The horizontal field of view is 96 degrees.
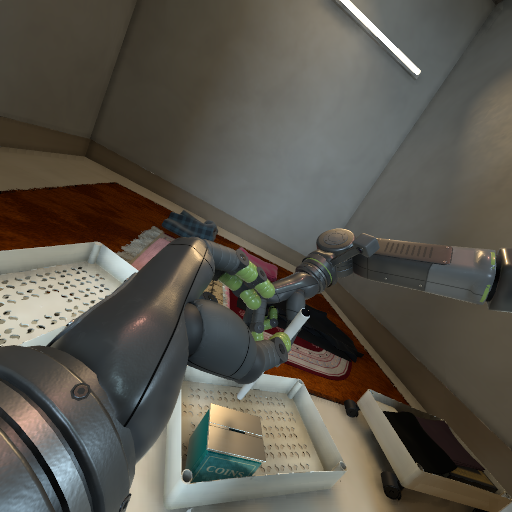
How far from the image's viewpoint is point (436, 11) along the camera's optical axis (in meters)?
1.757

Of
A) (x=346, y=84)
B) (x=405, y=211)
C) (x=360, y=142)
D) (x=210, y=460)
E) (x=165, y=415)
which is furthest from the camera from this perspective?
(x=360, y=142)

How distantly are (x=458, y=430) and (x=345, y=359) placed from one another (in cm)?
47.2

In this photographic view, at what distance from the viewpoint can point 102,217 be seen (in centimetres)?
100.9

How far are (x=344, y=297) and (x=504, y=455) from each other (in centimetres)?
109.4

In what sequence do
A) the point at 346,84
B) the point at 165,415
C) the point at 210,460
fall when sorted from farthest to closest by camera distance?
1. the point at 346,84
2. the point at 210,460
3. the point at 165,415

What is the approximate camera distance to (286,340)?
6.62 inches

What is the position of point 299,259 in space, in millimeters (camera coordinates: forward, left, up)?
(2314, -441, -35)

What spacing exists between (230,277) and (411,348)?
139.4 cm

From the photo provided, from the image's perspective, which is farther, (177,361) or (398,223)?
(398,223)

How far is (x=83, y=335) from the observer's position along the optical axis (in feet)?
0.224

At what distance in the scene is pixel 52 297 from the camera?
448 mm

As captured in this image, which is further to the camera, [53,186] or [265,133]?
[265,133]

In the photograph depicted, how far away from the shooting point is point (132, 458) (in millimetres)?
61

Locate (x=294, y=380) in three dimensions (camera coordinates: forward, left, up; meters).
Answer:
(0.639, -0.108, -0.349)

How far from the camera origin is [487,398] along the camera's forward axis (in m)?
0.878

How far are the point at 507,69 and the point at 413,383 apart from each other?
2.007 m

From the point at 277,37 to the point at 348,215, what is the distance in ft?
5.023

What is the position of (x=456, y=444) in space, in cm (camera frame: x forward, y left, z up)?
(70.1, -61.6, -57.9)

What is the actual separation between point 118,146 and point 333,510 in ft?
7.495

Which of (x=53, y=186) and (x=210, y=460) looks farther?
(x=53, y=186)

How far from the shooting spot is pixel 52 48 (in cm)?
114.3

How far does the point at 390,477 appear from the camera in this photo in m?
0.543
